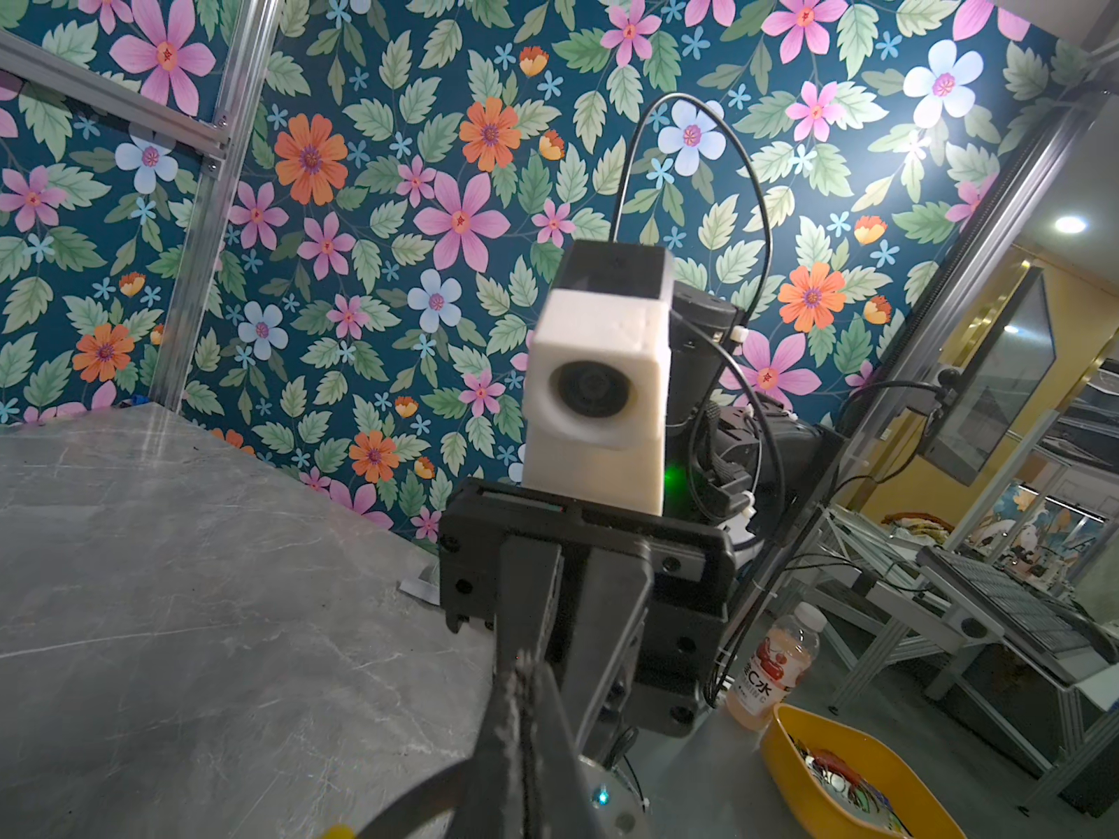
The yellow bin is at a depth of 71 centimetres.
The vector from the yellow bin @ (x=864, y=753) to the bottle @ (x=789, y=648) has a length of 21 centimetres.
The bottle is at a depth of 69 centimetres.
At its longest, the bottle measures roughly 20 centimetres.
